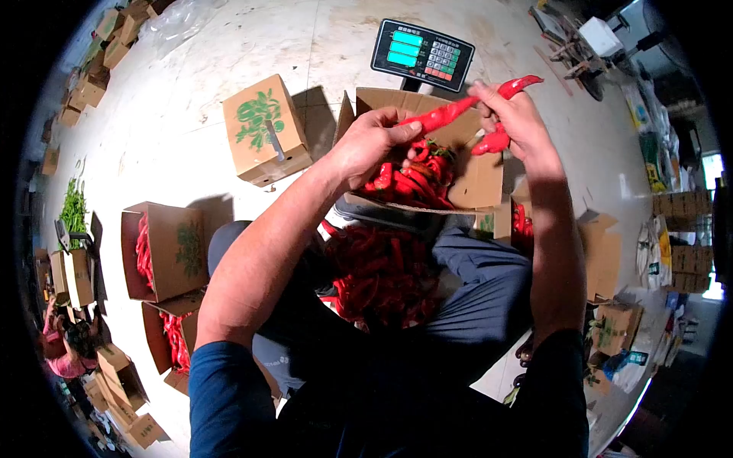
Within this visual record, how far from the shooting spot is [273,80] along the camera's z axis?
1.847ft

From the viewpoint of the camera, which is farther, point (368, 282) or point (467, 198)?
point (368, 282)

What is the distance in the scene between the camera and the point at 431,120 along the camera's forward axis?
0.280 m

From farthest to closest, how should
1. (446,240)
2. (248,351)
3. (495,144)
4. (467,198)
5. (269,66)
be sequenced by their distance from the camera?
(269,66) → (446,240) → (467,198) → (495,144) → (248,351)

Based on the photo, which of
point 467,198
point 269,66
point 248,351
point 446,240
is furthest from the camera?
point 269,66

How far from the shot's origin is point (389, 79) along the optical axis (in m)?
0.746

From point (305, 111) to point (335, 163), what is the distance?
2.197 feet

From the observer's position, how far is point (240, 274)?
221mm

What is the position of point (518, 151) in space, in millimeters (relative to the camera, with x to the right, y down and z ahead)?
(193, -106, 255)

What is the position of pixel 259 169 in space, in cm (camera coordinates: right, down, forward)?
(-32.5, -17.6, 59.4)

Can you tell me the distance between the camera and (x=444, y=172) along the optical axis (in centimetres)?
58.2

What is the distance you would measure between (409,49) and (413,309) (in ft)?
2.425

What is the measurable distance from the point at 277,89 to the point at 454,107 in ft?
1.820

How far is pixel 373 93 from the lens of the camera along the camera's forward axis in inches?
15.57

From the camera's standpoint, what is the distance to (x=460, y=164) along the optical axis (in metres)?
0.552

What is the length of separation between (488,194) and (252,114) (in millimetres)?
670

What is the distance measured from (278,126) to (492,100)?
1.812 ft

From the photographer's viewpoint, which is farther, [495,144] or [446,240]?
[446,240]

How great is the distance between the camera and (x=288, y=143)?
1.891ft

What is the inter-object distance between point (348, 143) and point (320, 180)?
0.175 feet

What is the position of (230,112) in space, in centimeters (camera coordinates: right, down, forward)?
(-44.3, -36.8, 55.6)

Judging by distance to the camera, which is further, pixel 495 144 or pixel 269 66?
pixel 269 66

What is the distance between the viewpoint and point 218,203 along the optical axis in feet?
2.368
